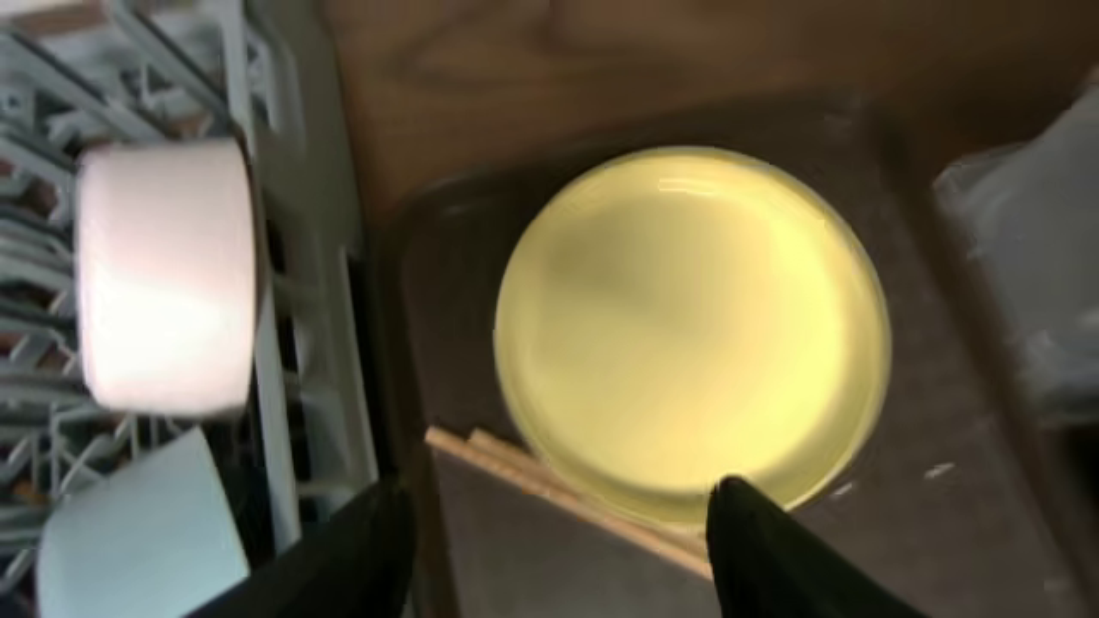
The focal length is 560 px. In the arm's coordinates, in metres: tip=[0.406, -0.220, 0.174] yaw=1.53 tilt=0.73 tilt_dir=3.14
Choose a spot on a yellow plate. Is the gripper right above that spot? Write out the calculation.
Yellow plate: pixel (692, 323)
Going straight down, the gripper lands at: (562, 483)
Error right in the picture ≈ 0.067 m
Error up in the picture ≈ 0.079 m
Picture right, in the arm's axes = (cos(yaw), sin(yaw)) = (cos(1.53), sin(1.53)) = (0.041, 0.999)
Picture up, in the arm's axes = (-sin(yaw), cos(yaw)) = (-0.999, 0.041)
Move = error right × picture right + error up × picture up = 0.067 × (0.041, 0.999) + 0.079 × (-0.999, 0.041) = (-0.076, 0.070) m
Goal = tip + move = (0.406, -0.220) + (-0.076, 0.070) = (0.330, -0.150) m
Distance to move = √((-0.076)² + 0.070²) = 0.103 m
Lined up (within 0.02 m)? 0.103 ≥ 0.02, so no
